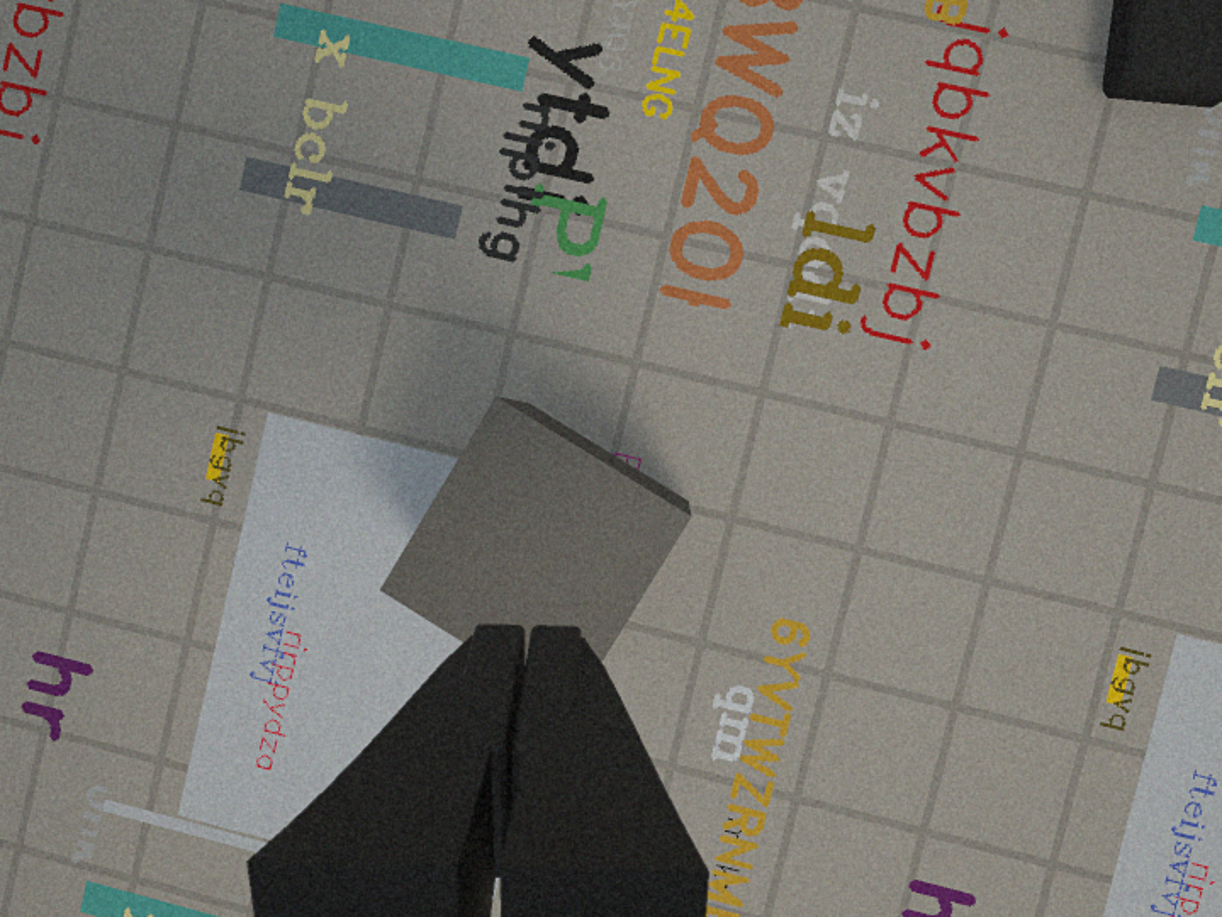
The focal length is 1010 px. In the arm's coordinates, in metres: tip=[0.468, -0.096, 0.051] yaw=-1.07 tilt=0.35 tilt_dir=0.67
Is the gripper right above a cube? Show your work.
Cube: pixel (537, 534)
Spot straight below the gripper: (580, 594)
Gap right in the picture ≈ -0.009 m
Gap up in the picture ≈ 0.012 m
Picture right, in the arm's axes = (cos(yaw), sin(yaw)) = (cos(-1.07), sin(-1.07)) = (0.480, -0.877)
Picture up, in the arm's axes = (-sin(yaw), cos(yaw)) = (0.877, 0.480)
Move = gap right × picture right + gap up × picture up = -0.009 × (0.480, -0.877) + 0.012 × (0.877, 0.480) = (0.006, 0.014) m
Goal = tip + move = (0.468, -0.096) + (0.006, 0.014) = (0.474, -0.082) m
Length of the move = √(0.006² + 0.014²) = 0.015 m
Lined up (within 0.02 m)? 0.015 < 0.02, so yes
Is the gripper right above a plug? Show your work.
Plug: pixel (1165, 51)
Spot straight below the gripper: (580, 594)
Gap right in the picture ≈ 0.126 m
Gap up in the picture ≈ 0.119 m
Picture right, in the arm's axes = (cos(yaw), sin(yaw)) = (cos(-1.07), sin(-1.07)) = (0.480, -0.877)
Picture up, in the arm's axes = (-sin(yaw), cos(yaw)) = (0.877, 0.480)
Move = gap right × picture right + gap up × picture up = 0.126 × (0.480, -0.877) + 0.119 × (0.877, 0.480) = (0.165, -0.053) m
Goal = tip + move = (0.468, -0.096) + (0.165, -0.053) = (0.633, -0.149) m
Length of the move = √(0.165² + (-0.053)²) = 0.173 m
Lined up (within 0.02 m)? 0.173 ≥ 0.02, so no
